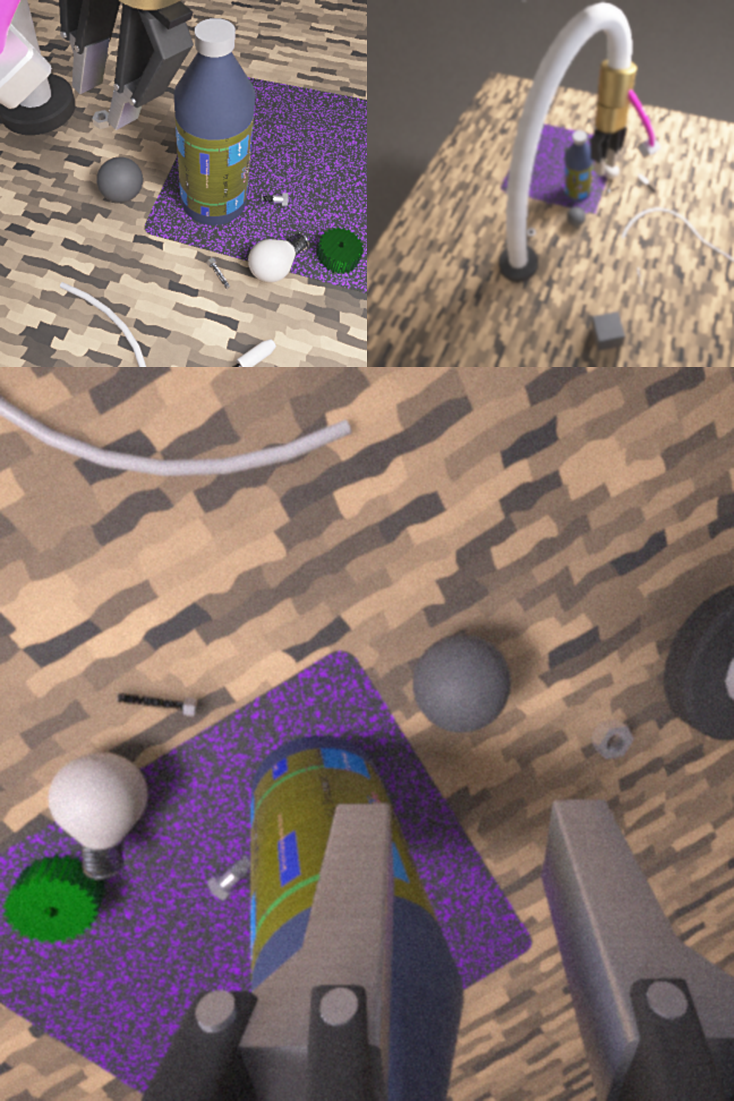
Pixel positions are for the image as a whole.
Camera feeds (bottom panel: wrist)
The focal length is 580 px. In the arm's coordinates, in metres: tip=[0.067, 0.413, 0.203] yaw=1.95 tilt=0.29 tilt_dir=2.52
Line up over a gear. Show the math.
Gear: pixel (54, 900)
Spot straight below the gripper: (340, 616)
Gap right in the picture ≈ -0.146 m
Gap up in the picture ≈ -0.118 m
Picture right, in the arm's axes = (cos(yaw), sin(yaw)) = (cos(1.95), sin(1.95)) = (-0.370, 0.929)
Picture up, in the arm's axes = (-sin(yaw), cos(yaw)) = (-0.929, -0.370)
Move = gap right · picture right + gap up · picture up = -0.146 · (-0.370, 0.929) + (-0.118) · (-0.929, -0.370) = (0.164, -0.092) m
Goal = tip + move = (0.067, 0.413) + (0.164, -0.092) = (0.231, 0.321) m
Length of the move = √(0.164² + (-0.092)²) = 0.188 m
Lined up before the move (within 0.02 m)? 0.188 ≥ 0.02, so no
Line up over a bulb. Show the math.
Bulb: pixel (98, 808)
Spot straight below the gripper: (340, 616)
Gap right in the picture ≈ -0.110 m
Gap up in the picture ≈ -0.063 m
Picture right, in the arm's axes = (cos(yaw), sin(yaw)) = (cos(1.95), sin(1.95)) = (-0.370, 0.929)
Picture up, in the arm's axes = (-sin(yaw), cos(yaw)) = (-0.929, -0.370)
Move = gap right · picture right + gap up · picture up = -0.110 · (-0.370, 0.929) + (-0.063) · (-0.929, -0.370) = (0.099, -0.079) m
Goal = tip + move = (0.067, 0.413) + (0.099, -0.079) = (0.166, 0.334) m
Length of the move = √(0.099² + (-0.079)²) = 0.127 m
Lined up before the move (within 0.02 m)? 0.127 ≥ 0.02, so no
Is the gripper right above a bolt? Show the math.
Bolt: pixel (161, 702)
Spot straight below the gripper: (340, 616)
Gap right in the picture ≈ -0.084 m
Gap up in the picture ≈ -0.031 m
Picture right, in the arm's axes = (cos(yaw), sin(yaw)) = (cos(1.95), sin(1.95)) = (-0.370, 0.929)
Picture up, in the arm's axes = (-sin(yaw), cos(yaw)) = (-0.929, -0.370)
Move = gap right · picture right + gap up · picture up = -0.084 · (-0.370, 0.929) + (-0.031) · (-0.929, -0.370) = (0.060, -0.067) m
Goal = tip + move = (0.067, 0.413) + (0.060, -0.067) = (0.127, 0.346) m
Length of the move = √(0.060² + (-0.067)²) = 0.090 m
Lined up (within 0.02 m)? 0.090 ≥ 0.02, so no
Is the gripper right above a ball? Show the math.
Ball: pixel (462, 682)
Spot straight below the gripper: (340, 616)
Gap right in the picture ≈ 0.046 m
Gap up in the picture ≈ -0.022 m
Picture right, in the arm's axes = (cos(yaw), sin(yaw)) = (cos(1.95), sin(1.95)) = (-0.370, 0.929)
Picture up, in the arm's axes = (-sin(yaw), cos(yaw)) = (-0.929, -0.370)
Move = gap right · picture right + gap up · picture up = 0.046 · (-0.370, 0.929) + (-0.022) · (-0.929, -0.370) = (0.003, 0.051) m
Goal = tip + move = (0.067, 0.413) + (0.003, 0.051) = (0.070, 0.464) m
Length of the move = √(0.003² + 0.051²) = 0.051 m
Lined up (within 0.02 m)? 0.051 ≥ 0.02, so no
